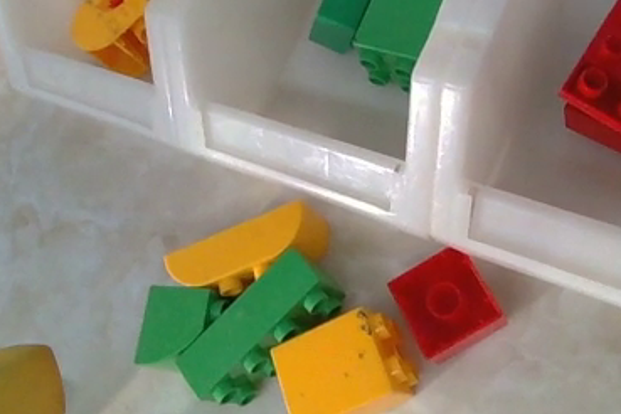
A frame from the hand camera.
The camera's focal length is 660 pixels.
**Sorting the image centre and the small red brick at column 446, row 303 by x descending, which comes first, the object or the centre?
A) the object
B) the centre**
A

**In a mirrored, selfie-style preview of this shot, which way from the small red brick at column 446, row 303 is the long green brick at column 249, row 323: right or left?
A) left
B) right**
B

